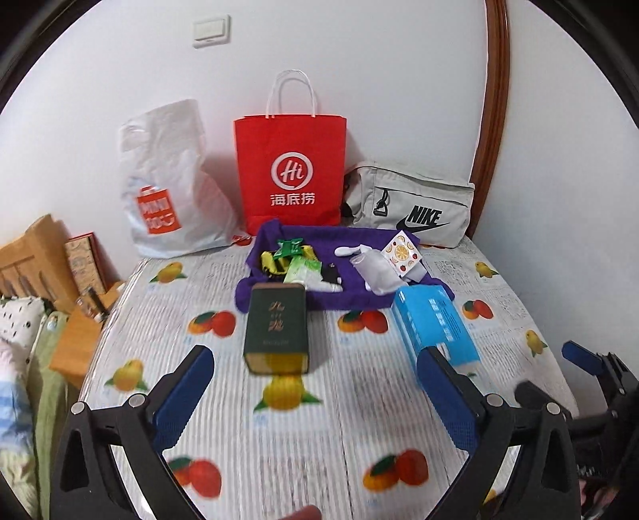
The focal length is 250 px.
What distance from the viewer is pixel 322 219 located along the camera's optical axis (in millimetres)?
562

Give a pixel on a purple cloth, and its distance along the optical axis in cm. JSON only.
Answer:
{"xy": [348, 298], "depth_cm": 39.1}

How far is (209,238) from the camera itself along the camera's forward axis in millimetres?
481

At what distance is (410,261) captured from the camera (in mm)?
413

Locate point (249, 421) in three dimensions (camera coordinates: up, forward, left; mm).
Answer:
(-176, 256, 81)

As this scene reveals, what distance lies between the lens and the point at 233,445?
0.231m

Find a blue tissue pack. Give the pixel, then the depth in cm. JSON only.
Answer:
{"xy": [435, 326], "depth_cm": 31.1}

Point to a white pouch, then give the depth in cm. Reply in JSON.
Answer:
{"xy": [378, 272], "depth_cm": 41.8}

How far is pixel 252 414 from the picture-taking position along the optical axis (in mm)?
264

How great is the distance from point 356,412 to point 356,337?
0.122 meters

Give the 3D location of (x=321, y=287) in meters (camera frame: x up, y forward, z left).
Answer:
(-0.016, 0.391, -0.010)

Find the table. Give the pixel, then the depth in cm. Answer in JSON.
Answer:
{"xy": [320, 432], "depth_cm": 25.3}

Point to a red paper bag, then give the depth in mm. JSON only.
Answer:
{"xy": [290, 168], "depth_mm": 471}

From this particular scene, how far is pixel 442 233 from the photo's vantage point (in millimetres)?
551

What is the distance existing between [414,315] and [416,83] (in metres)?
0.598

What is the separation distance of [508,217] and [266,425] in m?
0.816

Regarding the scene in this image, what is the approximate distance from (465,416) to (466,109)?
0.820 meters

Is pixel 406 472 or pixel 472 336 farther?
pixel 472 336

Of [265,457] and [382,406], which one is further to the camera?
[382,406]

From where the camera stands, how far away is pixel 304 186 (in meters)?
0.502

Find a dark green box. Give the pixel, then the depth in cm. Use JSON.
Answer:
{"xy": [278, 328], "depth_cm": 29.7}

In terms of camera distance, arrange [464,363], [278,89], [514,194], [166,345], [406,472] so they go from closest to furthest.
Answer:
1. [406,472]
2. [464,363]
3. [166,345]
4. [278,89]
5. [514,194]

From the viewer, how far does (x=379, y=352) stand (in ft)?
1.140
